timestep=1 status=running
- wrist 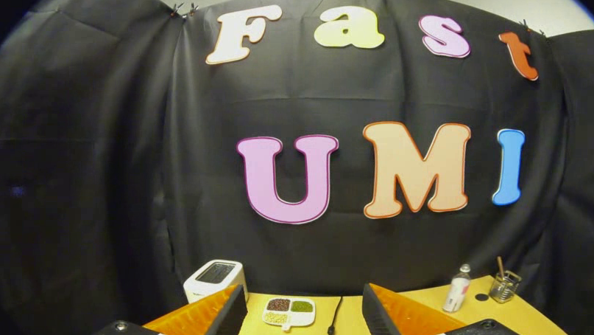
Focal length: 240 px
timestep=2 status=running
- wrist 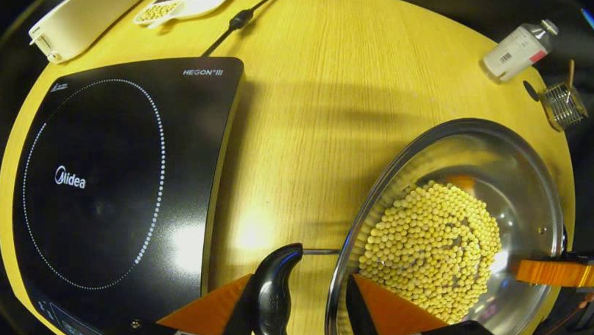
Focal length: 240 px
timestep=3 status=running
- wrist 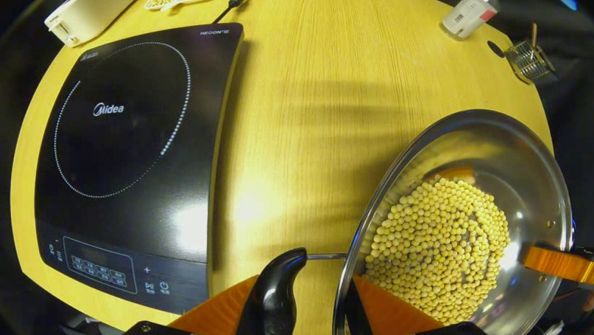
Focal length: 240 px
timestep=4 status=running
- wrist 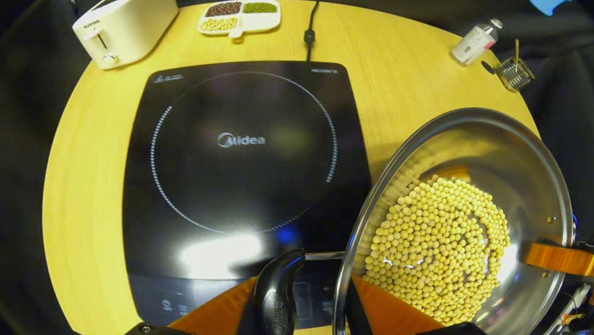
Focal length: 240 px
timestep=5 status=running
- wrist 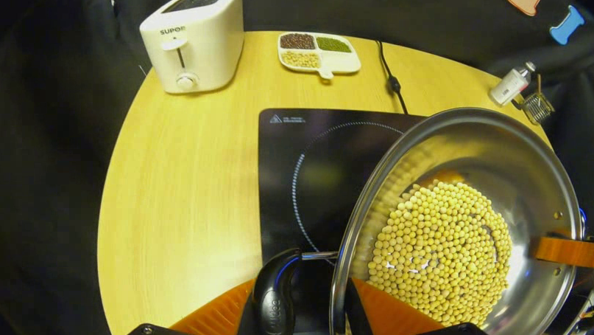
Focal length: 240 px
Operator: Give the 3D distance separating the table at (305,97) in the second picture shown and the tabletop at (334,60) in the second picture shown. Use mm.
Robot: 64
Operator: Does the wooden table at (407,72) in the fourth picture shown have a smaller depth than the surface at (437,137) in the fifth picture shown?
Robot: Nope
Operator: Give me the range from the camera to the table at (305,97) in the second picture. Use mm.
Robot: 203
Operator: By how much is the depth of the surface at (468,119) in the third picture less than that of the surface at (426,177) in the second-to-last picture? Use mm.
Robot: 55
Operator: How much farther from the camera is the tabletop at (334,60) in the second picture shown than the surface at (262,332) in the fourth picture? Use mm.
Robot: 123
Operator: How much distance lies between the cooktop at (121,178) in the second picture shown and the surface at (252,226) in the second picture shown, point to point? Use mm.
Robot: 107
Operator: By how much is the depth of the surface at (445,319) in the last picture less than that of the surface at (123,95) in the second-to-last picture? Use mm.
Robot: 90
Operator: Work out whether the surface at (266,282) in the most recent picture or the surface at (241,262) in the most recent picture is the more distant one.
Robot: surface at (241,262) in the most recent picture
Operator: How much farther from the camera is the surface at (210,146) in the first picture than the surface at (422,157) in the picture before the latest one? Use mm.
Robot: 537
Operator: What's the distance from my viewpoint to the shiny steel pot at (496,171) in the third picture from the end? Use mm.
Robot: 165
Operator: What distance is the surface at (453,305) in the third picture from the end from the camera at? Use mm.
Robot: 143
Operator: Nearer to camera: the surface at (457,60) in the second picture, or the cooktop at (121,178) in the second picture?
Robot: cooktop at (121,178) in the second picture
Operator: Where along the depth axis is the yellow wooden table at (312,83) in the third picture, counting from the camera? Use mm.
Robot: 198
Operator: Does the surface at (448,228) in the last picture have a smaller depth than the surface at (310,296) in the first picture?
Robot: Yep
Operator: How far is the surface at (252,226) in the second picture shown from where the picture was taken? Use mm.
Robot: 171
